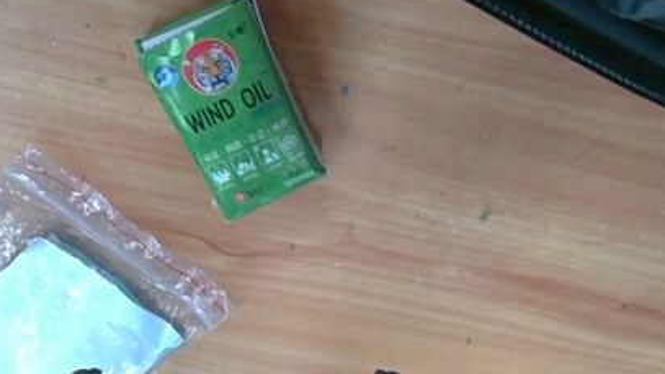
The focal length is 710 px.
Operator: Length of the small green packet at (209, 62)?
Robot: Approx. 5.7 cm
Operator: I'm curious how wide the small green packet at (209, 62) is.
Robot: Approx. 3.3 cm
